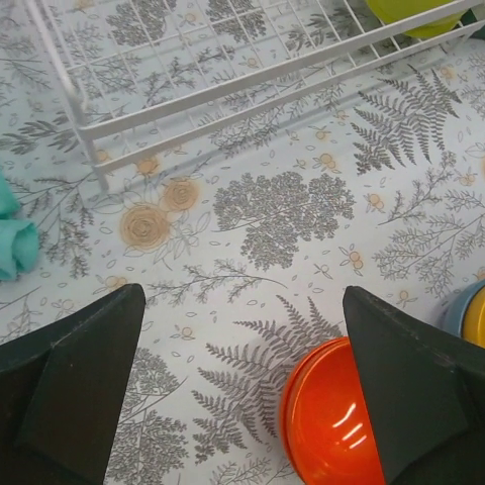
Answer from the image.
Starting at the middle of the photo, does the path to the dish rack seen at (155, 75) head towards or away from the left border?
Options: away from | towards
towards

Suppose the picture is shown in a mirror. Does the red-orange bowl seen at (329, 434) then appear on the right?
Options: no | yes
no

